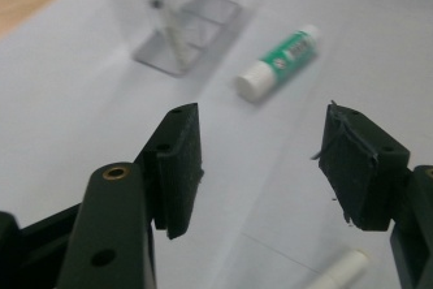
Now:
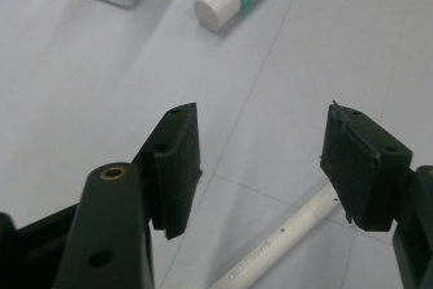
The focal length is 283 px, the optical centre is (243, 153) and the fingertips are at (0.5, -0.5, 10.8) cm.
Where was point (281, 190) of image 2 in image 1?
[305, 255]
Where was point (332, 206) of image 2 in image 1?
[352, 273]
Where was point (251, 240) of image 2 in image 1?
out of view
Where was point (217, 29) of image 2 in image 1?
[254, 99]
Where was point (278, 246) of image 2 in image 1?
out of view
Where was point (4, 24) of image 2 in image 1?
[73, 83]
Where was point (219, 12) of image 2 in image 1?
[256, 84]
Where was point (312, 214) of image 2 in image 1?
[333, 282]
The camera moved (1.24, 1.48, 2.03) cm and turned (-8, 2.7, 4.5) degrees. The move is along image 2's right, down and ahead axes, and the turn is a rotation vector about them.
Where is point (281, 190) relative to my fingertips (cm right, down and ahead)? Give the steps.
Same point in image 1: (305, 255)
Lens distortion: small
With the camera's turn undone = (305, 255) rotated by (8, -2.7, -4.5) degrees = (295, 207)
Shift in y = 207 - 190 = 17 px
Pixels from centre = 207 - 153 = 54 px
Depth = (focal length · move down - pixels from centre · move ahead) / shift = (283 · 1.48 - 54 · 2.03) / 17 = (418.84 - 109.62) / 17 = 309.22 / 17 = 18.2 cm
Right of the camera = (x - centre x) · depth / focal length = (281 - 243) · 18.2 / 283 = 2.4 cm
Down from the camera = (y - centre y) · depth / focal length = (190 - 153) · 18.2 / 283 = 2.4 cm
From the fingertips = (right, down, depth) - fingertips = (2.4, 2.4, 18.2) - (0.5, -0.5, 10.8) = (1.9, 2.9, 7.4) cm
Between the fingers? no
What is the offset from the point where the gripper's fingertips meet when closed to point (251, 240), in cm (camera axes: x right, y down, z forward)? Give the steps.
Same point in image 1: out of view, so can't triangulate
Depth by eye ≈ 16.5 cm
Right of the camera = (x - centre x) · depth / focal length = (251 - 243) · 16.5 / 283 = 0.5 cm
Down from the camera = (y - centre y) · depth / focal length = (240 - 153) · 16.5 / 283 = 5.1 cm
From the fingertips = (right, down, depth) - fingertips = (0.5, 5.1, 16.5) - (0.5, -0.5, 10.8) = (0.0, 5.6, 5.7) cm
Between the fingers? no
